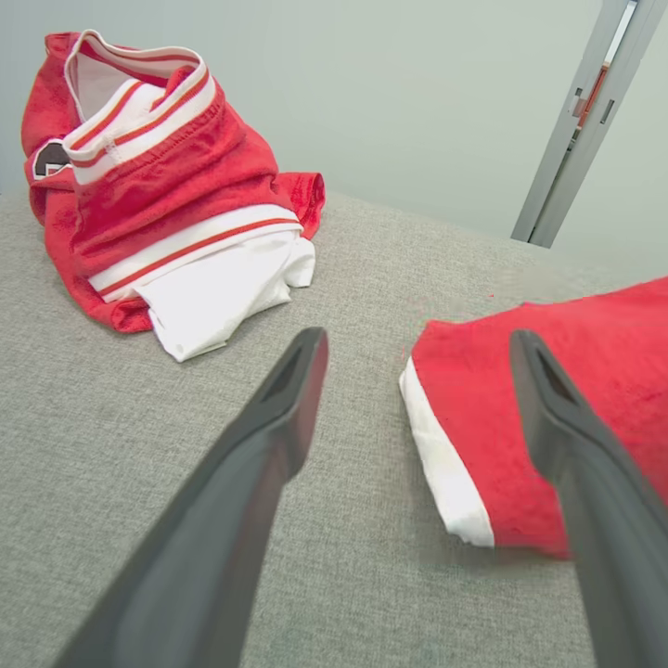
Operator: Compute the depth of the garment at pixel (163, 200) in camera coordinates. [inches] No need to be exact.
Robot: Approx. 9 inches
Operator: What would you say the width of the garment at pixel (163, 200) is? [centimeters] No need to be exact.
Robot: Approx. 13 centimeters
